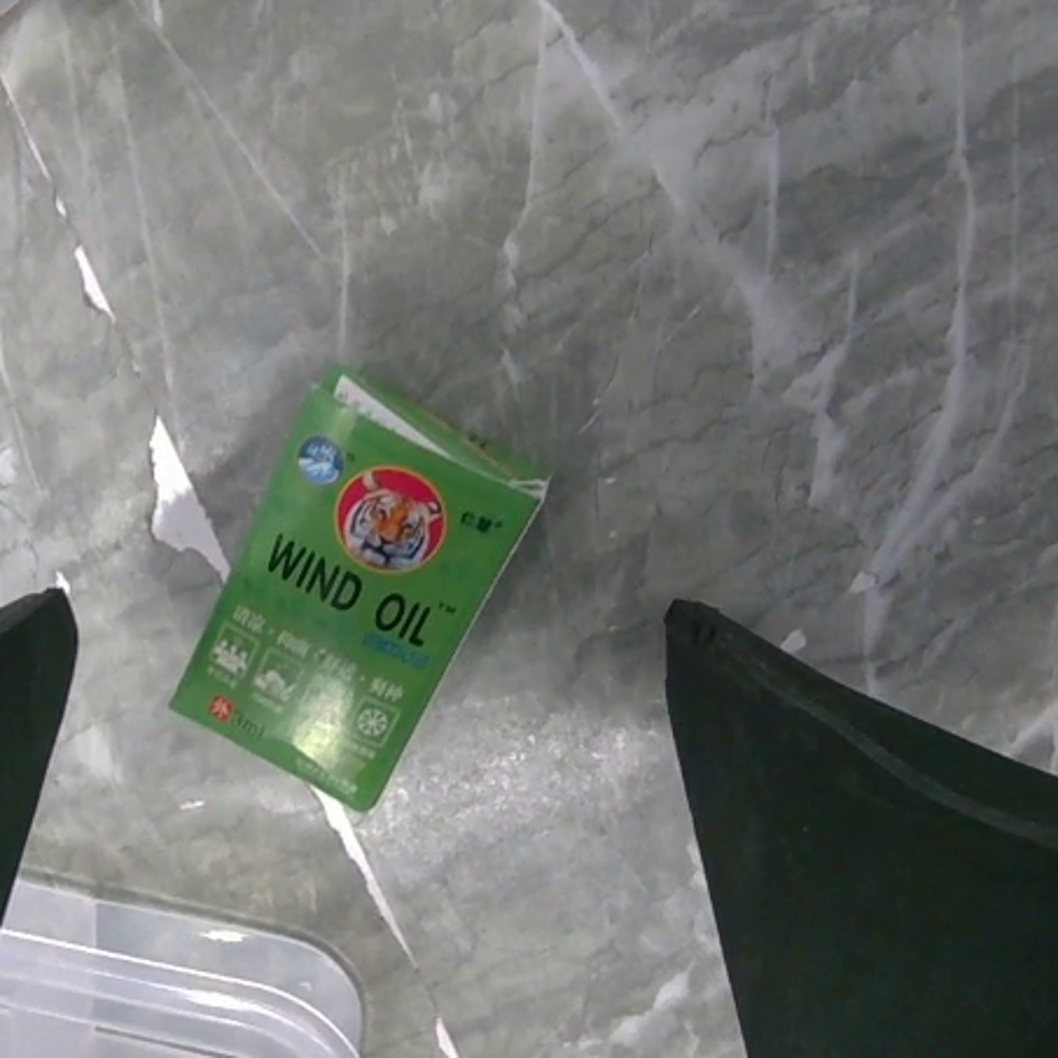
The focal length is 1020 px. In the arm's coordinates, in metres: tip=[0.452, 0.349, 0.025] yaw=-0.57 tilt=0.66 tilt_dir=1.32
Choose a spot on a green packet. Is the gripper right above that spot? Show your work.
Green packet: pixel (400, 507)
Spot straight below the gripper: (362, 619)
Error right in the picture ≈ 0.008 m
Error up in the picture ≈ 0.019 m
Picture right, in the arm's axes = (cos(yaw), sin(yaw)) = (cos(-0.57), sin(-0.57)) = (0.842, -0.540)
Picture up, in the arm's axes = (-sin(yaw), cos(yaw)) = (0.540, 0.842)
Move = error right · picture right + error up · picture up = 0.008 · (0.842, -0.540) + 0.019 · (0.540, 0.842) = (0.017, 0.012) m
Goal = tip + move = (0.452, 0.349) + (0.017, 0.012) = (0.469, 0.361) m
Length of the move = √(0.017² + 0.012²) = 0.021 m
Lined up (within 0.02 m)? 0.021 ≥ 0.02, so no
